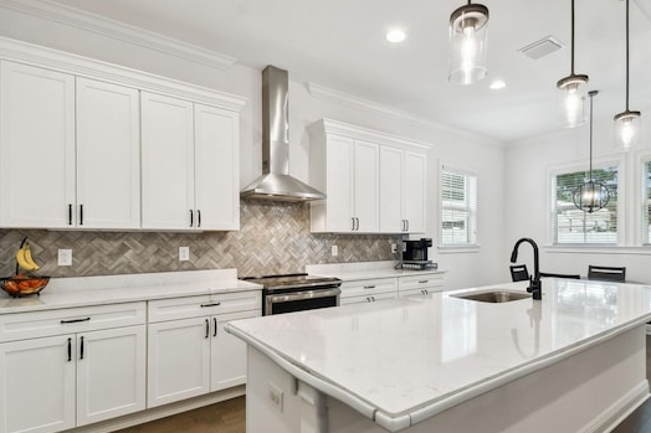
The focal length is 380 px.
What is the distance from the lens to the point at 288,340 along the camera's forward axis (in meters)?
1.42

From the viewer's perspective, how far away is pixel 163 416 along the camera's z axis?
280 centimetres

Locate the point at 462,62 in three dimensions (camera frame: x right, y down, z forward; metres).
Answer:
(0.62, -0.69, 1.69)

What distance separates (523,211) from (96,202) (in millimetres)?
6038

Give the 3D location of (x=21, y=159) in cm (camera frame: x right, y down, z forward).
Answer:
(-193, -36, 258)

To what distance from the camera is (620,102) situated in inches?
179

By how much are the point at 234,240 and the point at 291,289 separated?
2.67 feet

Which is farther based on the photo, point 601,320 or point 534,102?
point 534,102

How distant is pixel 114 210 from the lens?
2.85 meters

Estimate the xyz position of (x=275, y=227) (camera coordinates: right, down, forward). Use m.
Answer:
(-0.51, 0.12, 3.94)

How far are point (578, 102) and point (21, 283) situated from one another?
363cm

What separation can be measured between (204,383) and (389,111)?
3786 mm

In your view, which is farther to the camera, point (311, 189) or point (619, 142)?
point (311, 189)

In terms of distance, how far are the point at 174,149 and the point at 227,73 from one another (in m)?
1.08

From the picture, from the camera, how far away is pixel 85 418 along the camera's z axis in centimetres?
245

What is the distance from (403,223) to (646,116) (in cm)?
361

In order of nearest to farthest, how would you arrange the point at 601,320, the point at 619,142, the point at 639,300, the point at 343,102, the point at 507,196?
the point at 601,320
the point at 639,300
the point at 619,142
the point at 343,102
the point at 507,196

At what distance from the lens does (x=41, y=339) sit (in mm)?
2347

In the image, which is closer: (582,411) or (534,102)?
(582,411)

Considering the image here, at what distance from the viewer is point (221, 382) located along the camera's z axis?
2934mm

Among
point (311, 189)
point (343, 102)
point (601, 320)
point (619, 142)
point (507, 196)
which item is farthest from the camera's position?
point (507, 196)

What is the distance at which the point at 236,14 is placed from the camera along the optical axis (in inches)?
118

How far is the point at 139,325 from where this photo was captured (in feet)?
8.69
